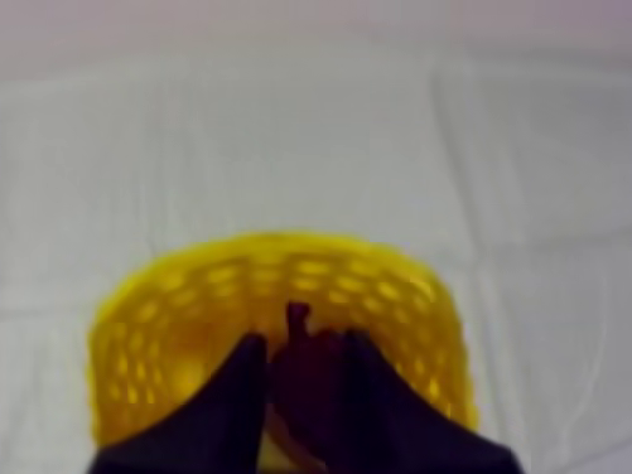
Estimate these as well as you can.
The surface at (153, 199) is how far from the camera (cm)? Don't use digits. Thirty-five centimetres
How far is the surface at (78, 236) from me, looking through this camera (cm)? Don't use digits. Thirty-three centimetres
Tell me the distance from the viewpoint to the surface at (609, 303). Give it in cm. Don't use digits. Thirty-six centimetres
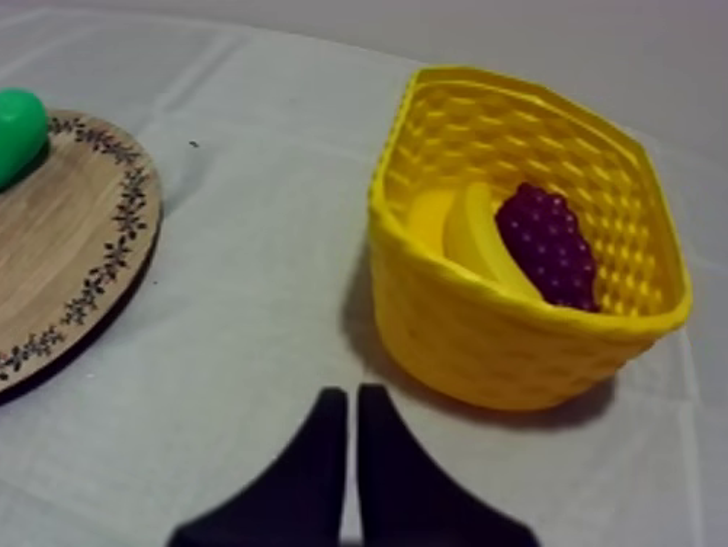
The surface at (278, 399) is how far from the camera (cm)? Don't use digits. Thirty centimetres
How far is the surface at (243, 348) from me, looking through this camera (cm)? Don't use digits. Thirty-two centimetres
Tell me the distance from the viewpoint to the surface at (82, 381). Give it in cm. Don't use digits. Twenty-eight centimetres
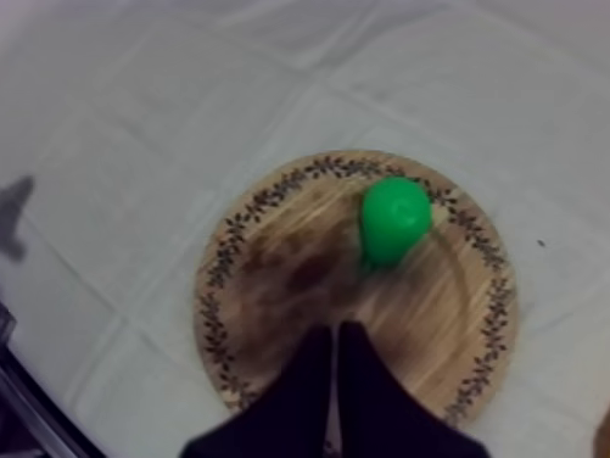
The surface at (529, 34) is how far from the camera (cm)? Don't use digits. Fifty-one centimetres
How far is the surface at (448, 118) from me, looking through this camera (cm)? Don't use digits. Forty-eight centimetres
Tell me the distance from the viewpoint to the surface at (311, 230). Give it in cm. Don't use digits. Forty-six centimetres
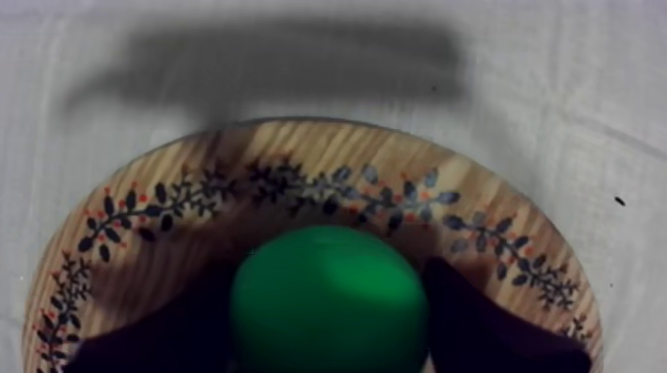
The surface at (341, 313) is how far from the camera (cm)? Don't use digits. Ten centimetres
How far is the surface at (629, 184) from me, looking through this camera (cm)? Don't use digits. Sixteen centimetres
Tell me the distance from the viewpoint to the surface at (321, 74). Give it in cm. Don't use digits. Fourteen centimetres
